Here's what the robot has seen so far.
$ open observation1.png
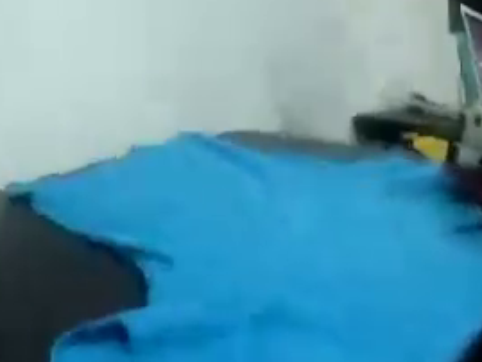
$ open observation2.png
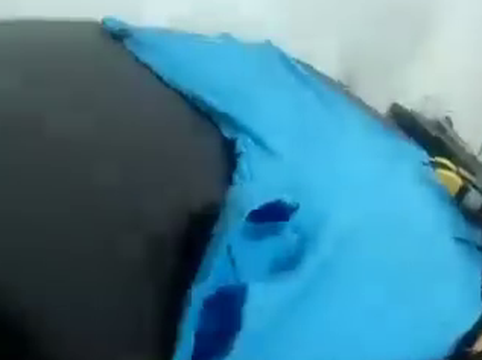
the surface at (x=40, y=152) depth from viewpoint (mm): 174
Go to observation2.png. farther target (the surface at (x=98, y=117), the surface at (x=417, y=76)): surface at (x=417, y=76)
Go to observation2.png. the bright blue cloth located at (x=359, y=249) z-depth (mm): 217
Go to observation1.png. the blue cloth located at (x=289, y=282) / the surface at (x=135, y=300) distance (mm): 118
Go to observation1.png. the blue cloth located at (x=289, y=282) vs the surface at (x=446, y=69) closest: blue cloth located at (x=289, y=282)
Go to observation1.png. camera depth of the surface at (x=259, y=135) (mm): 922
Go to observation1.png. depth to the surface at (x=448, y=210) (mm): 444
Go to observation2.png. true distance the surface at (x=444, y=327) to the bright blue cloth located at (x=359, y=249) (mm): 97
